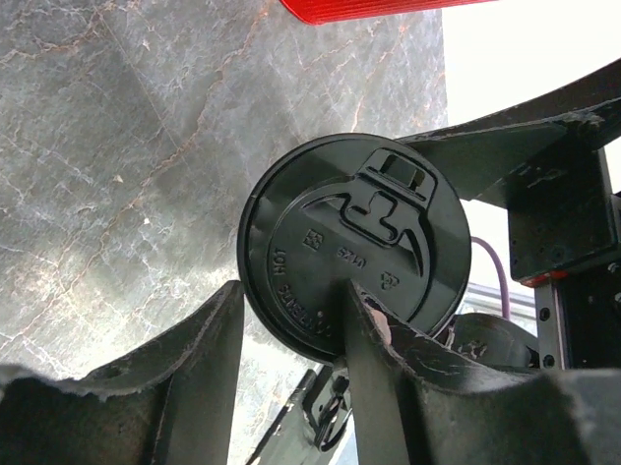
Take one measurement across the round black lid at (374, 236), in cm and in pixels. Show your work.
Real size ≈ 8.8 cm
Edges: (240, 273), (464, 212)
Size in the image = √((464 − 240)² + (273 − 212)²) = 232 px
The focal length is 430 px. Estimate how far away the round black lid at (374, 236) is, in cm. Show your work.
Depth = focal length × real size ÷ size in the image = 430 × 8.8 ÷ 232 = 16.3 cm
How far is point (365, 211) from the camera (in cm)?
15.6
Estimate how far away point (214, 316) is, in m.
0.11
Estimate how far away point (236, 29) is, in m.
0.22
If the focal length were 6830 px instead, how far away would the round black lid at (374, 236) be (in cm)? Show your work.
Depth = focal length × real size ÷ size in the image = 6830 × 8.8 ÷ 232 = 259.1 cm
